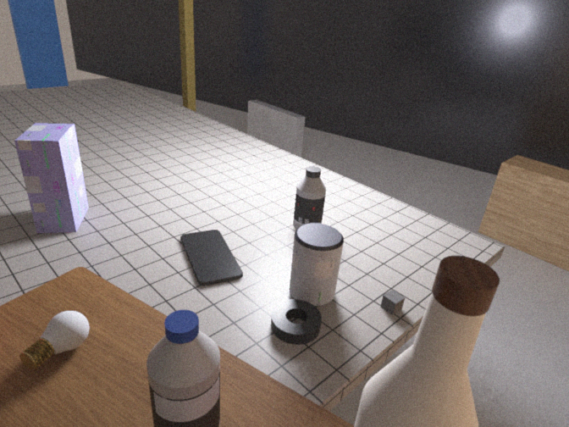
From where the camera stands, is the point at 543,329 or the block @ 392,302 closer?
block @ 392,302
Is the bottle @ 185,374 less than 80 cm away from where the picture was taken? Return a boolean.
true
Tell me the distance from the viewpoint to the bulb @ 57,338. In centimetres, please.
49.6
